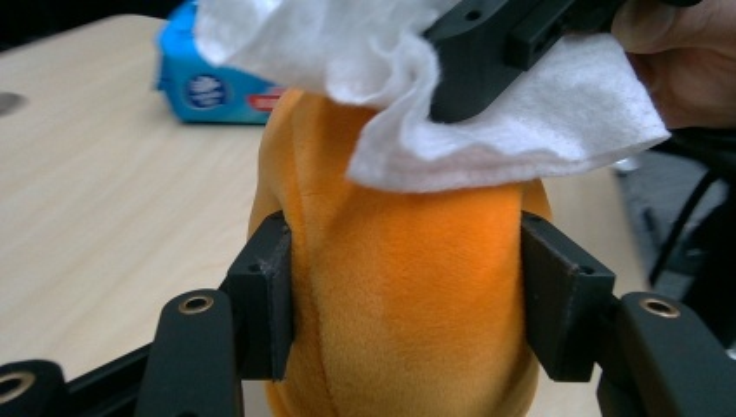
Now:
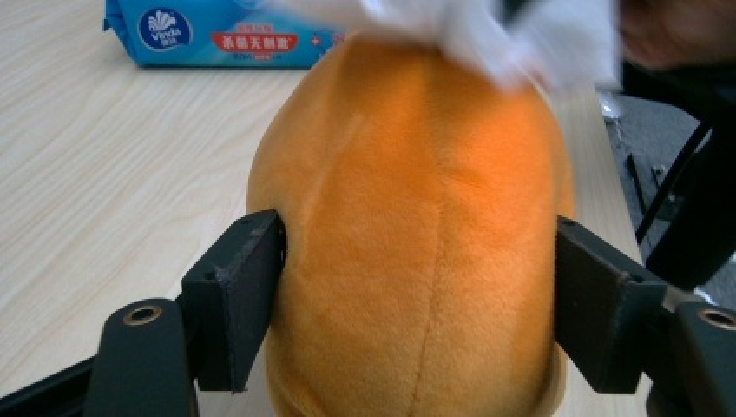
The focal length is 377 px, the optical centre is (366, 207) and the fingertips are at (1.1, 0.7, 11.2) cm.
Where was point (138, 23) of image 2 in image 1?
[182, 86]
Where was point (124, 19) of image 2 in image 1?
[170, 83]
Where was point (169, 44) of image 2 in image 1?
[209, 104]
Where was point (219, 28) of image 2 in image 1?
[254, 91]
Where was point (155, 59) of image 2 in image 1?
[196, 117]
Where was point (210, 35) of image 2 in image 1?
[246, 97]
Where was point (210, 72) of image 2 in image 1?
[244, 128]
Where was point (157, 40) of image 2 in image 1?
[198, 101]
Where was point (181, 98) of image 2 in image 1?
[217, 152]
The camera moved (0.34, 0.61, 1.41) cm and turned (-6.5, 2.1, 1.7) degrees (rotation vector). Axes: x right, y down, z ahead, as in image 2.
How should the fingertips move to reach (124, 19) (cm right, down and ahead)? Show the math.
Match in image 1: (170, 83)
Lens distortion: small
Without the rotation = (170, 83) rotated by (6.5, -2.1, -1.7) degrees = (138, 37)
Shift in y = 37 − 19 = 18 px
Pixels from centre = 37 − 207 = -170 px
Depth = (focal length × move down − pixels from centre × move ahead) / shift = (377 × 0.61 − (-170) × 1.41) / 18 = (229.97 − (-239.7)) / 18 = 469.67 / 18 = 26.1 cm
Right of the camera ≈ -17.0 cm
Down from the camera ≈ -13.2 cm
From the fingertips = (right, down, depth) − fingertips = (-17.0, -13.2, 26.1) − (1.1, 0.7, 11.2) = (-18.1, -13.9, 14.9) cm
Is that point where the fingertips would close? no
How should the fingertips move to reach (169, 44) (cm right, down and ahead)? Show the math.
Match in image 1: (209, 104)
Lens distortion: small, but there's too little parallax to triangulate reliably
Depth by eye ≈ 26.9 cm
Right of the camera ≈ -14.2 cm
Down from the camera ≈ -11.8 cm
From the fingertips = (right, down, depth) − fingertips = (-14.2, -11.8, 26.9) − (1.1, 0.7, 11.2) = (-15.3, -12.5, 15.7) cm
Is that point where the fingertips would close? no
